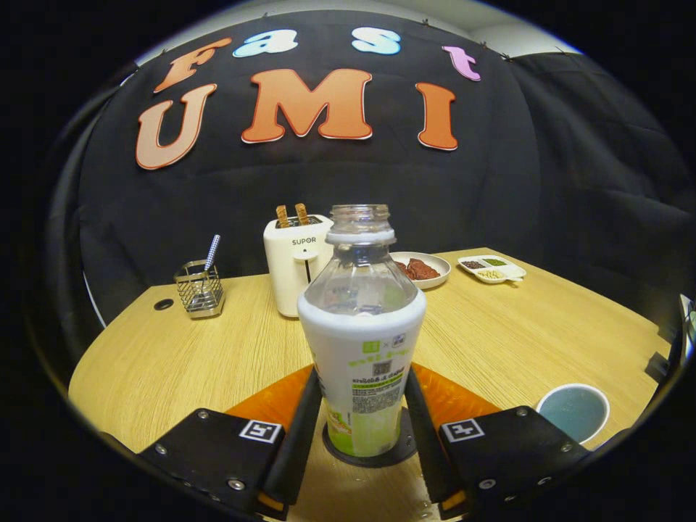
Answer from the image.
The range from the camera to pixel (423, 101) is 56.3 centimeters.
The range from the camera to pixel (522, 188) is 77.0 centimeters.
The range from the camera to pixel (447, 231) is 74.2 centimeters.
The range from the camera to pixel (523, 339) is 27.1 centimeters.
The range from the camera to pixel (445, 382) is 10.7 centimeters.
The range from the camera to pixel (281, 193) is 56.9 centimeters.
